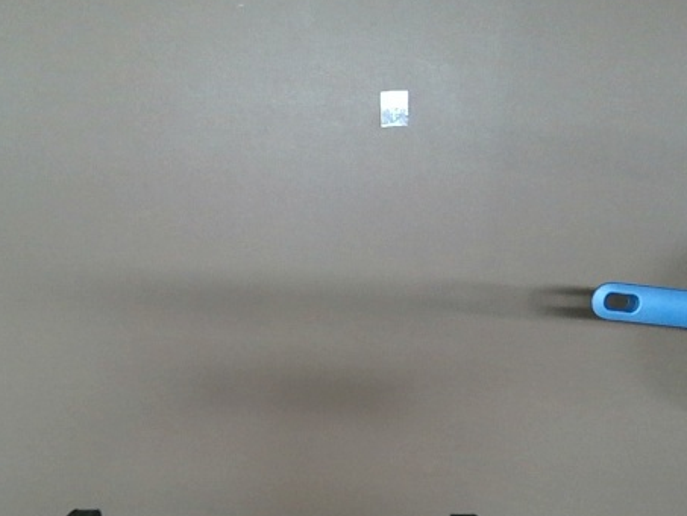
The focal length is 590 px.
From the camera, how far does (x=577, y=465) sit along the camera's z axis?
585mm

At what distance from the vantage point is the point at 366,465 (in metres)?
0.579

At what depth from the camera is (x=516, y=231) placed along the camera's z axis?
0.556m

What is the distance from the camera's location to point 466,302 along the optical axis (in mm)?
563

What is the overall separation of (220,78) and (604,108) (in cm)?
34.3

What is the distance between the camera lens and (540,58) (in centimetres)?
53.7

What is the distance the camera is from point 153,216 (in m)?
0.540

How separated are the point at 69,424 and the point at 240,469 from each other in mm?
178

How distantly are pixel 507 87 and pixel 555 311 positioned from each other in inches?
8.33

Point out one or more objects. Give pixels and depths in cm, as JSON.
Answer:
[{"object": "small white tag", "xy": [395, 110], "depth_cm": 53.8}]

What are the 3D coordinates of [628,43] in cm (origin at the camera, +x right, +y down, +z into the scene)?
(24.8, -18.6, 53.8)

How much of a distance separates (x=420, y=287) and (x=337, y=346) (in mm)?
97

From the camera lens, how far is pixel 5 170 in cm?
53.1

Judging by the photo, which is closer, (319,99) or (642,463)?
(319,99)

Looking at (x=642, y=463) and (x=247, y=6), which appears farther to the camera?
(x=642, y=463)

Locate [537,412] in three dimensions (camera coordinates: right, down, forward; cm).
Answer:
(19.1, 15.2, 57.8)

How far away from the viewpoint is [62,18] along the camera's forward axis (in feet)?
1.697

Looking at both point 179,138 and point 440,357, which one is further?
point 440,357
